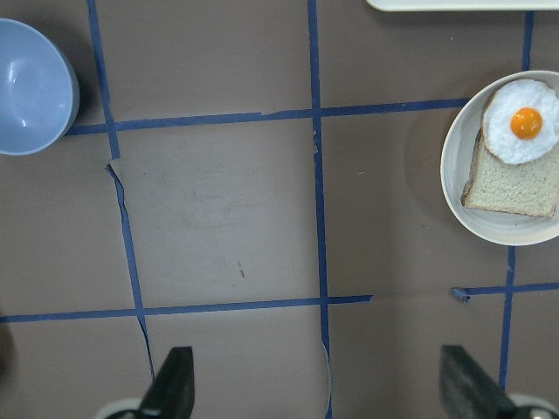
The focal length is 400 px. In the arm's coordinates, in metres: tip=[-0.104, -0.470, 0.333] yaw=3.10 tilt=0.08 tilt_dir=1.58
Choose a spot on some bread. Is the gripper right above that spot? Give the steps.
Bread: at (525, 189)
Going straight down, the gripper lands at: (292, 204)
Error right in the image ≈ 0.271 m
Error up in the image ≈ 0.015 m
Image right, in the arm's axes = (cos(yaw), sin(yaw)) = (cos(3.10), sin(3.10)) = (-0.999, 0.042)
Image up, in the arm's axes = (-sin(yaw), cos(yaw)) = (-0.042, -0.999)
Move = error right · image right + error up · image up = 0.271 · (-0.999, 0.042) + 0.015 · (-0.042, -0.999) = (-0.271, -0.004) m
Goal = tip + move = (-0.104, -0.470) + (-0.271, -0.004) = (-0.375, -0.474) m
Length of the move = √((-0.271)² + (-0.004)²) = 0.271 m
Lined up (within 0.02 m)? 0.271 ≥ 0.02, so no
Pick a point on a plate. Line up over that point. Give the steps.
Plate: at (498, 227)
Going straight down, the gripper lands at: (292, 204)
Error right in the image ≈ 0.246 m
Error up in the image ≈ -0.031 m
Image right, in the arm's axes = (cos(yaw), sin(yaw)) = (cos(3.10), sin(3.10)) = (-0.999, 0.042)
Image up, in the arm's axes = (-sin(yaw), cos(yaw)) = (-0.042, -0.999)
Move = error right · image right + error up · image up = 0.246 · (-0.999, 0.042) + (-0.031) · (-0.042, -0.999) = (-0.244, 0.041) m
Goal = tip + move = (-0.104, -0.470) + (-0.244, 0.041) = (-0.348, -0.429) m
Length of the move = √((-0.244)² + 0.041²) = 0.247 m
Lined up before moving (within 0.02 m)? 0.247 ≥ 0.02, so no
